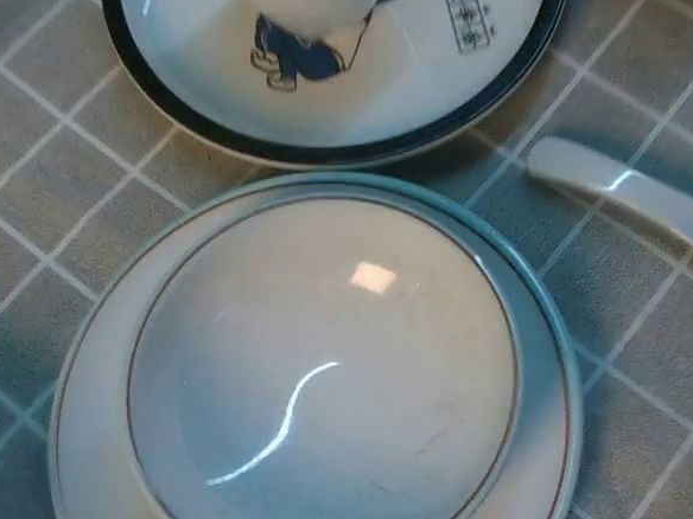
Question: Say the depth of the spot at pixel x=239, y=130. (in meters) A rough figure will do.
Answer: 0.41 meters

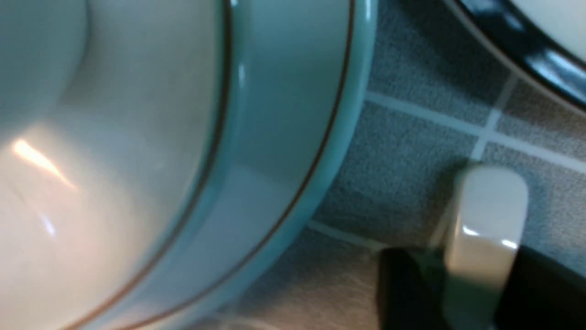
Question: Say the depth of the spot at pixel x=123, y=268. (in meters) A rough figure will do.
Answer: 0.11 meters

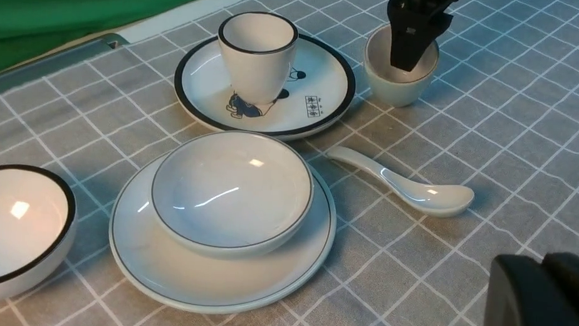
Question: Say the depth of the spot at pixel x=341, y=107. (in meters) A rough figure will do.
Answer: 0.57 meters

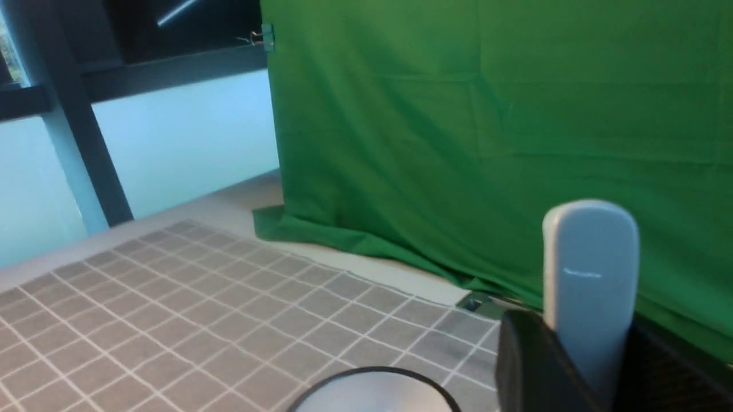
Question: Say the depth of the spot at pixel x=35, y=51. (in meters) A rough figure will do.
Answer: 1.29 meters

